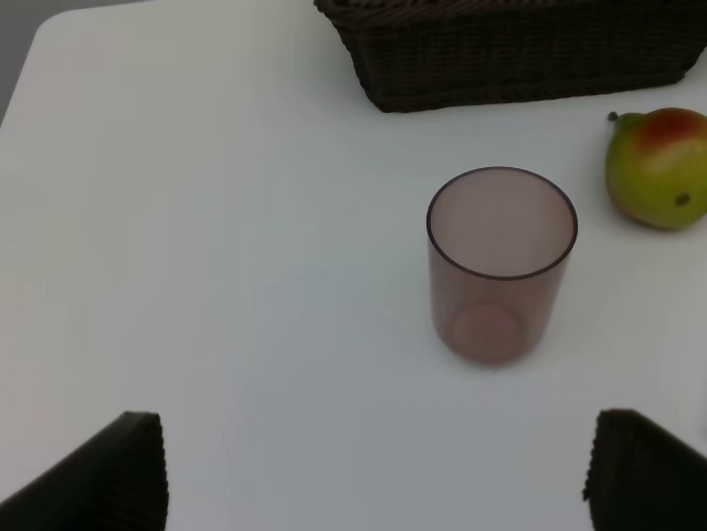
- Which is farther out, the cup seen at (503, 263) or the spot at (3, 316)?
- the spot at (3, 316)
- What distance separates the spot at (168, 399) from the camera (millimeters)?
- roughly 362 mm
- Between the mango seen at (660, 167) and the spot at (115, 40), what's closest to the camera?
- the mango seen at (660, 167)
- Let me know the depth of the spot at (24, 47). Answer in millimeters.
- roughly 614 mm
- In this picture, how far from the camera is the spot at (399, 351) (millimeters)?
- roughly 365 mm
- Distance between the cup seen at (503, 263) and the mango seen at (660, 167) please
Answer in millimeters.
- roughly 100 mm
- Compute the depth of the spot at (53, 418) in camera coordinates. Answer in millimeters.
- roughly 360 mm
